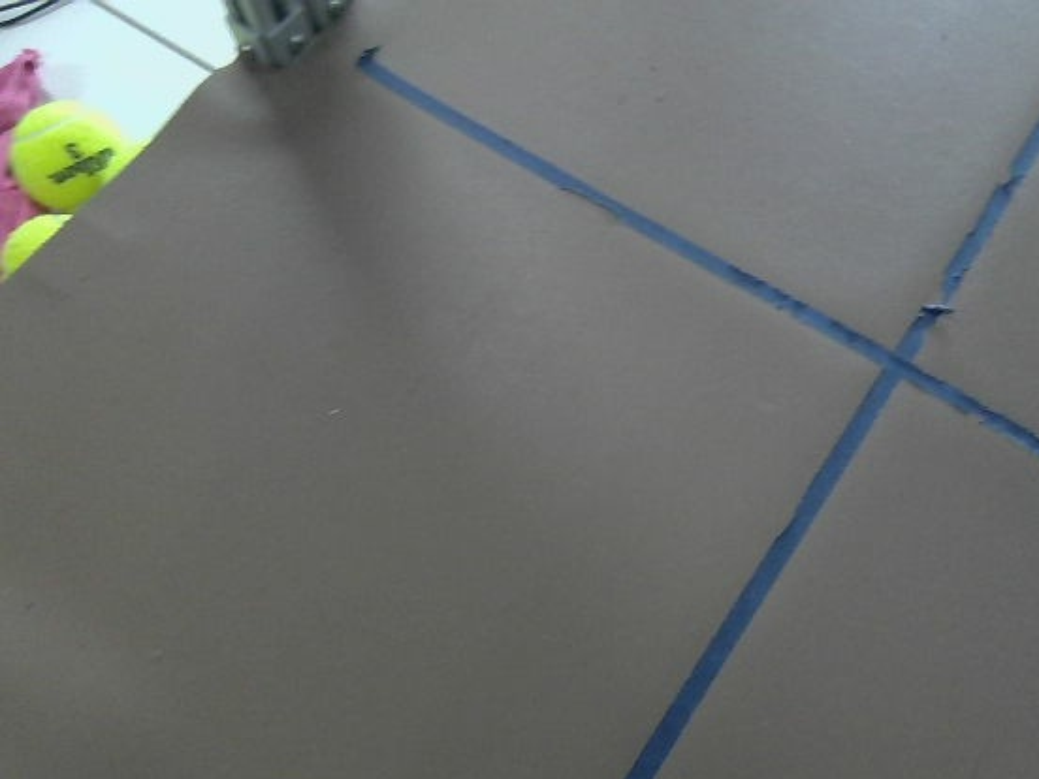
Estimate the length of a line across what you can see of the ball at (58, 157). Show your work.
True size: about 6.7 cm
Edges: (32, 199), (89, 108)
Size in the image = sqrt((89 - 32)^2 + (199 - 108)^2) = 107 px
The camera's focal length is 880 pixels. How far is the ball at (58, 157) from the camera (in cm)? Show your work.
Depth = focal length * true size / size in the image = 880 * 6.7 / 107 = 55.1 cm
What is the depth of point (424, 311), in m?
0.436
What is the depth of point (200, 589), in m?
0.386
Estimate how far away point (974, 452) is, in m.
0.409
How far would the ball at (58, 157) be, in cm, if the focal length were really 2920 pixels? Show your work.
Depth = focal length * true size / size in the image = 2920 * 6.7 / 107 = 182.8 cm
